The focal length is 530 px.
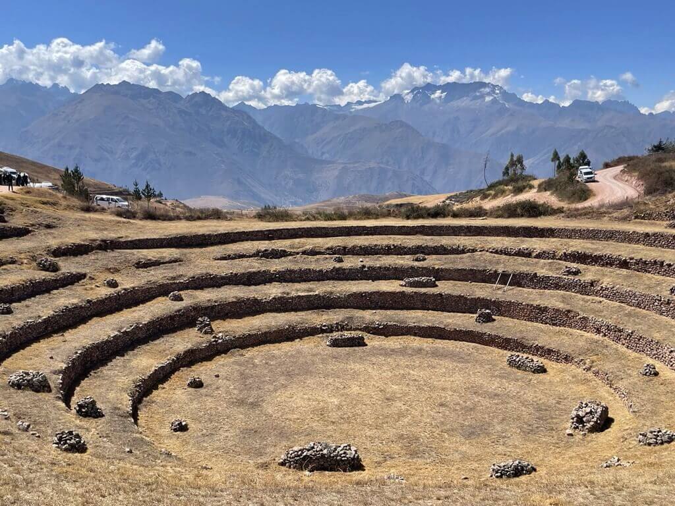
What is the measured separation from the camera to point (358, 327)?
129 ft

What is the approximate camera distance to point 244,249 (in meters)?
49.0

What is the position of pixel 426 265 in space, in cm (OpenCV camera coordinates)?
(769, 105, 4597)

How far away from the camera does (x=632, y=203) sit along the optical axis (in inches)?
2163

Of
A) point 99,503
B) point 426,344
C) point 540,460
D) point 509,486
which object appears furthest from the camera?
point 426,344

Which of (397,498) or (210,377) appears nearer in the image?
(397,498)

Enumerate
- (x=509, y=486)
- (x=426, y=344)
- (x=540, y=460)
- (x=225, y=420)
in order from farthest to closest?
(x=426, y=344) > (x=225, y=420) > (x=540, y=460) > (x=509, y=486)

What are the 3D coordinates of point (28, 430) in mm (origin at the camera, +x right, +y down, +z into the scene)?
(-10960, 6304, 18953)

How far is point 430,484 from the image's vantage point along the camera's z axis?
17.6 meters

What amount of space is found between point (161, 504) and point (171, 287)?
27.8 meters

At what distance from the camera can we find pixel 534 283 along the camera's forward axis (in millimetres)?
42031

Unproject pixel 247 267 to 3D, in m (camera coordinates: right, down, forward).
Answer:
(-7.60, 1.25, 45.12)

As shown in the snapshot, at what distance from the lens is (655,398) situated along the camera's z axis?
2564 cm

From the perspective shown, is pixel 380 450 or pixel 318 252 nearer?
pixel 380 450

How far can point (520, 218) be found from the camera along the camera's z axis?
2386 inches

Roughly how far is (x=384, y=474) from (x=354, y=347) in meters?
17.1

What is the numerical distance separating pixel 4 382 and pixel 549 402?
26.2 metres

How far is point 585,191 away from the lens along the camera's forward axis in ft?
227

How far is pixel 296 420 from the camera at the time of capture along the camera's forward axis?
26000 mm

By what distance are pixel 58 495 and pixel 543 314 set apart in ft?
107

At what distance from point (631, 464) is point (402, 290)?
81.7 feet

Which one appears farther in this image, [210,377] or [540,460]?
[210,377]

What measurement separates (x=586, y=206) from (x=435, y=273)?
26.6 meters
